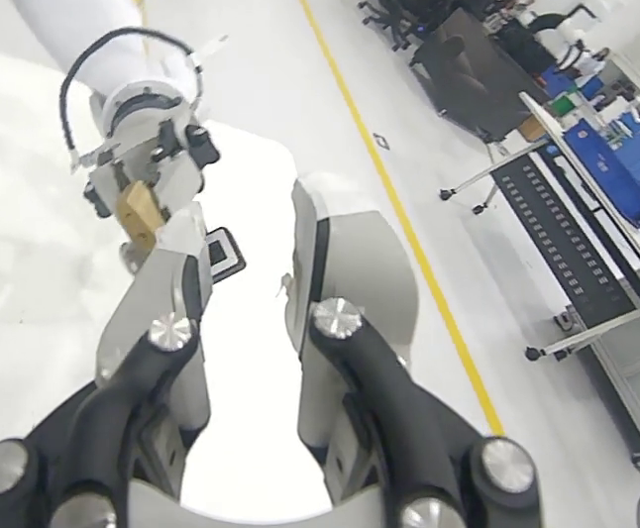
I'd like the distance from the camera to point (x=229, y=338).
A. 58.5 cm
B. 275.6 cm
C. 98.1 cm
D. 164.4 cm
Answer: A. 58.5 cm
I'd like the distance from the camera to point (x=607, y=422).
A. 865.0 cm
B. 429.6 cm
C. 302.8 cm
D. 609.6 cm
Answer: C. 302.8 cm
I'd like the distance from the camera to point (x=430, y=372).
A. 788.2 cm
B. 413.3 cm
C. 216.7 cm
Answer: C. 216.7 cm
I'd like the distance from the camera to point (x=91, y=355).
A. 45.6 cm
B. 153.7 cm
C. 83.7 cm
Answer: A. 45.6 cm
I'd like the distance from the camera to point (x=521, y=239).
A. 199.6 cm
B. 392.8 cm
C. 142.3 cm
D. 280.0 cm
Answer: B. 392.8 cm
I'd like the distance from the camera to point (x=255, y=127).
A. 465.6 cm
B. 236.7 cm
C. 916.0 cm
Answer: B. 236.7 cm
